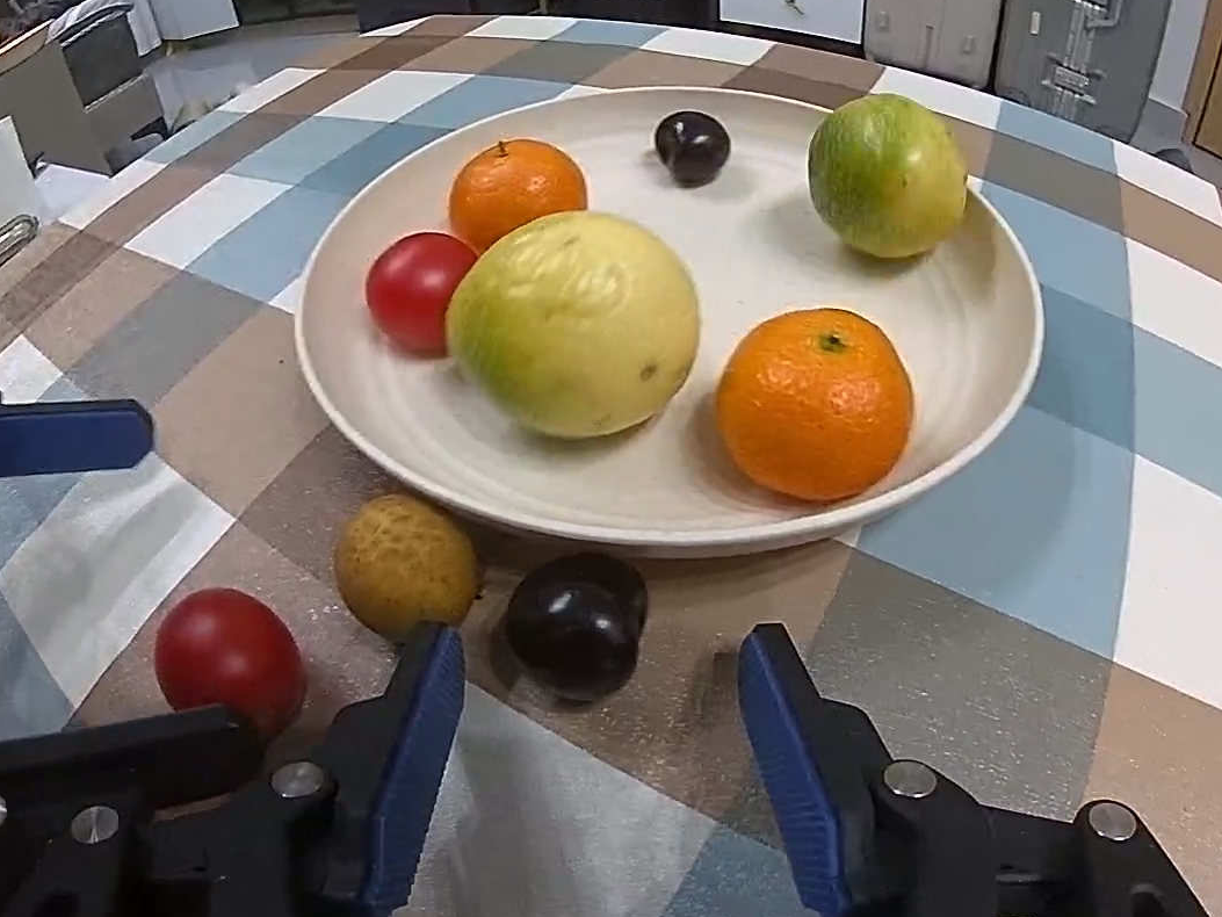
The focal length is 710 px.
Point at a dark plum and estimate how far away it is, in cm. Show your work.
Pixel: (576, 623)
Opposite edges: (540, 683), (620, 558)
Size in pixels = sqrt((620 - 540)**2 + (683 - 558)**2) = 148 px
Physical size ~ 2.6 cm
Depth = focal length * physical size / size in pixels = 710 * 2.6 / 148 = 12.5 cm
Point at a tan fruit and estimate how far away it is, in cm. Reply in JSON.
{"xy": [405, 563], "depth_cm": 12.4}
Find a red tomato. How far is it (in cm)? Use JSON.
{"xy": [228, 659], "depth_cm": 10.9}
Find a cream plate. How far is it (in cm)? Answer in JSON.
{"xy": [1005, 367], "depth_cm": 14.8}
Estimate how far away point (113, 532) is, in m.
0.164
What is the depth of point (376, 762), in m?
0.077
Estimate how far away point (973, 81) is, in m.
1.331
